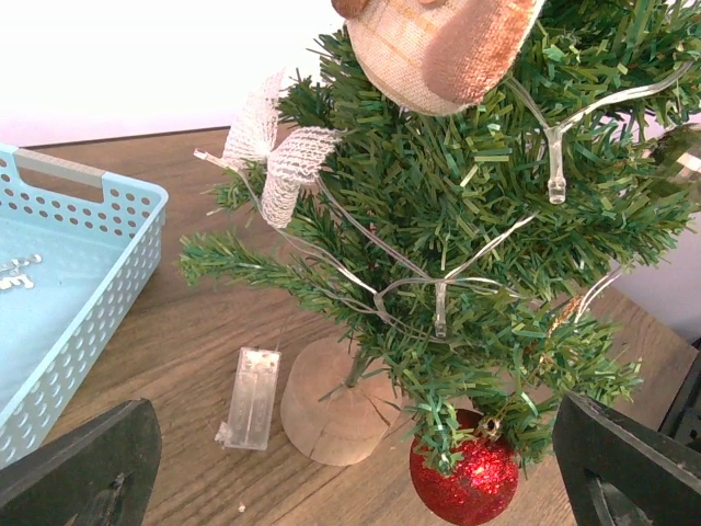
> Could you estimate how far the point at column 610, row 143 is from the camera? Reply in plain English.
The depth of the point at column 610, row 143 is 141 mm.
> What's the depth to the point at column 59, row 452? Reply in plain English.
The range from the camera to the point at column 59, row 452 is 68 mm.
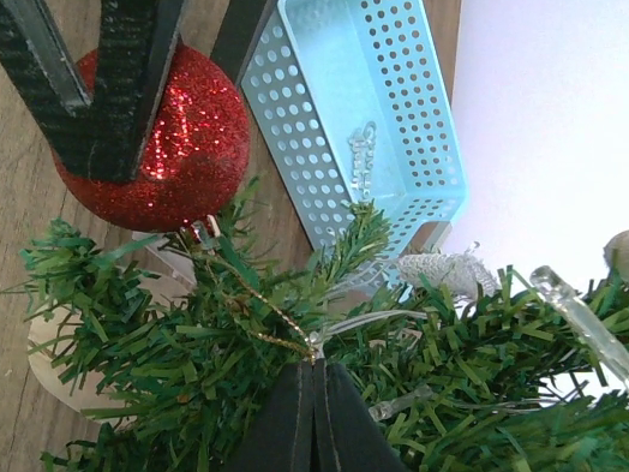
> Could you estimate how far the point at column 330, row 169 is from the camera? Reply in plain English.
The depth of the point at column 330, row 169 is 392 mm.
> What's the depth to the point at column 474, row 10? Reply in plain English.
The range from the camera to the point at column 474, row 10 is 744 mm.
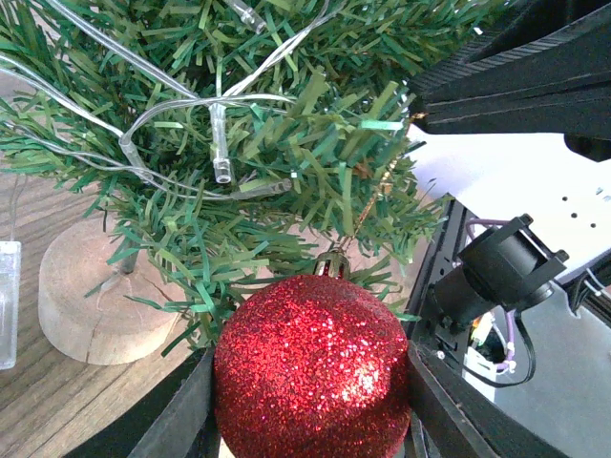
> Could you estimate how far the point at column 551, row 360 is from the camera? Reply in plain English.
The depth of the point at column 551, row 360 is 534 mm.
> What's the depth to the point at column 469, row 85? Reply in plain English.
The range from the camera to the point at column 469, row 85 is 92 mm.
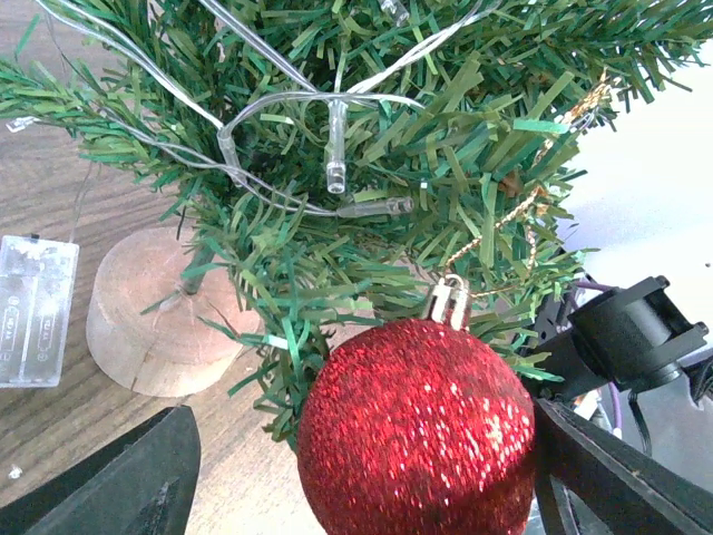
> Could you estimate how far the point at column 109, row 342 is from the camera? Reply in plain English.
The depth of the point at column 109, row 342 is 235 mm.
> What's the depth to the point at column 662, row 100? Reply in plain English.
The range from the camera to the point at column 662, row 100 is 575 mm.
